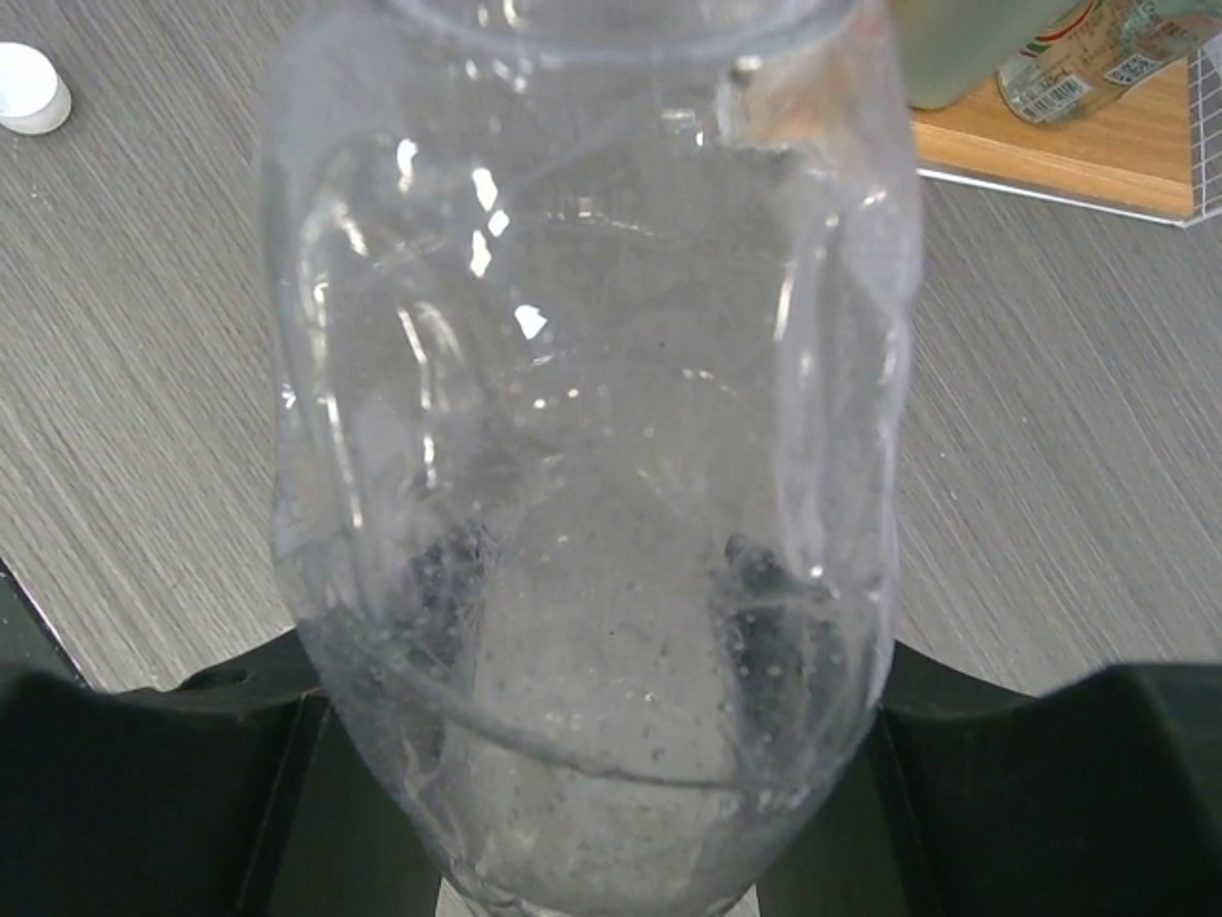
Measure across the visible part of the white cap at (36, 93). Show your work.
Physical span ~ 3.2 cm
Edge pixels: (36, 48), (36, 134)
Apparent span = 134 - 48 = 86 px
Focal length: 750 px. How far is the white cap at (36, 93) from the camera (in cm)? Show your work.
Depth = focal length * physical span / apparent span = 750 * 3.2 / 86 = 27.9 cm
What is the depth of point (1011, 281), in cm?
41.3
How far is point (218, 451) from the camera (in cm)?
30.5
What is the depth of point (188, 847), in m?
0.055
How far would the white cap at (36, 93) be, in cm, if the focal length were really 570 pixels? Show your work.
Depth = focal length * physical span / apparent span = 570 * 3.2 / 86 = 21.2 cm
